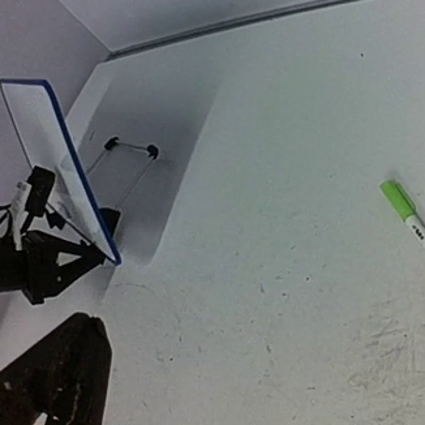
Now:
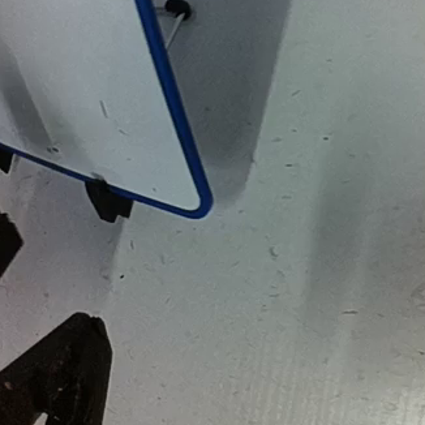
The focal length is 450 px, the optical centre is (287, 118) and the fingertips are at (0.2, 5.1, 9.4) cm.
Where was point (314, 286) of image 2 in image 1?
[291, 370]
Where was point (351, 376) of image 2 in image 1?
out of view
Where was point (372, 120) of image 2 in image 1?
[336, 267]
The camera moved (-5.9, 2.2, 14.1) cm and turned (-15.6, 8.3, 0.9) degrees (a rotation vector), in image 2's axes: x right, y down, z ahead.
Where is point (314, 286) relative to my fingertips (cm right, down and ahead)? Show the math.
Same point in image 1: (291, 370)
Lens distortion: noticeable, but triangulation still works here
With the camera's turn undone = (291, 370) rotated by (15.6, -8.3, -0.9) degrees = (231, 229)
Parallax in x = 231 - 314 = -83 px
Pixels from centre = 231 - 287 = -56 px
Depth = (focal length * move right - pixels from centre * move ahead) / parallax = (450 * (-5.9) - (-56) * 14.1) / (-83) = (-2655 - (-789.6)) / (-83) = -1865.4 / (-83) = 22.5 cm
Right of the camera ≈ 1.5 cm
Down from the camera ≈ 8.8 cm
From the fingertips = (right, down, depth) - fingertips = (1.5, 8.8, 22.5) - (0.2, 5.1, 9.4) = (1.3, 3.7, 13.1) cm
If I closed now, would that point be between the fingertips? no
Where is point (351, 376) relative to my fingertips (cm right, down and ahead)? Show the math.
Same point in image 1: out of view, so can't triangulate
Depth ≈ 19.9 cm
Right of the camera ≈ 3.2 cm
Down from the camera ≈ 12.9 cm
From the fingertips = (right, down, depth) - fingertips = (3.2, 12.9, 19.9) - (0.2, 5.1, 9.4) = (3.0, 7.8, 10.5) cm
If I closed now, would that point be between the fingertips? no
